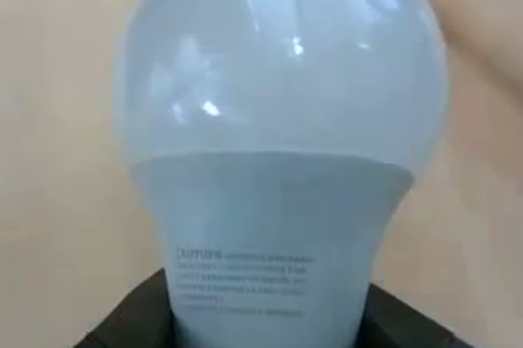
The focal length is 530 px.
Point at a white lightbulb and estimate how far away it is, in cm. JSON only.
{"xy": [284, 73], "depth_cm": 7.1}
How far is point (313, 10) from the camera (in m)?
0.072
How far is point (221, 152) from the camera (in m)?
0.073
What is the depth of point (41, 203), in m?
0.155
